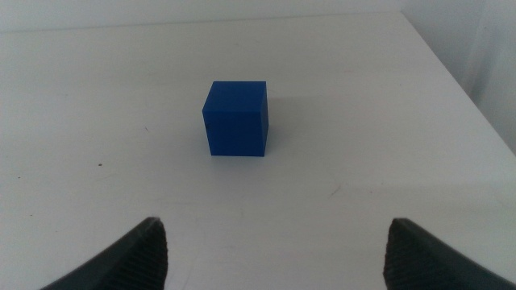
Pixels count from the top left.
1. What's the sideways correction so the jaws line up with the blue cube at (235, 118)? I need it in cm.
Left: 2.5 cm.
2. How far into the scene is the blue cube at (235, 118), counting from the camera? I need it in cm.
About 30.9 cm.
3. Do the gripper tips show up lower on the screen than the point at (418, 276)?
No.
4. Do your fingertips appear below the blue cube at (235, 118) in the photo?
Yes.
